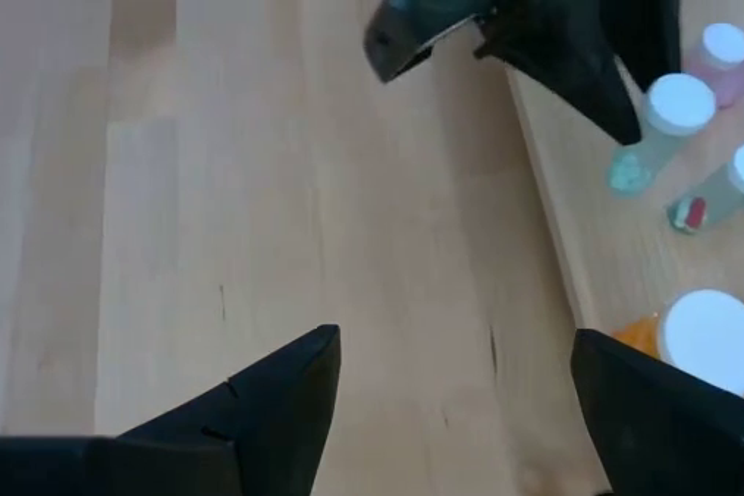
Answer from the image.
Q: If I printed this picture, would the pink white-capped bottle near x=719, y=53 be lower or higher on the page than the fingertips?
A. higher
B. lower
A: A
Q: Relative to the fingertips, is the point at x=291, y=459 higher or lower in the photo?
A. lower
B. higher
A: A
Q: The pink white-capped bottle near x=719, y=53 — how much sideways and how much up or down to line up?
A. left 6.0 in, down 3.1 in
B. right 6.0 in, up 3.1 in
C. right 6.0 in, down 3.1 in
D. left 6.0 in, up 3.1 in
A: B
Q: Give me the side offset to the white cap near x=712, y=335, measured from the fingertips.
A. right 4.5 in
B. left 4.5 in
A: A
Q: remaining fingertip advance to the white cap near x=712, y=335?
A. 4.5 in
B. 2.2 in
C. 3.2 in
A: C
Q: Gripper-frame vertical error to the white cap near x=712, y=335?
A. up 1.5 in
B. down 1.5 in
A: B
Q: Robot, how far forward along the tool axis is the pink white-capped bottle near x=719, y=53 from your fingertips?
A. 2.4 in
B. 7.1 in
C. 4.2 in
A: B
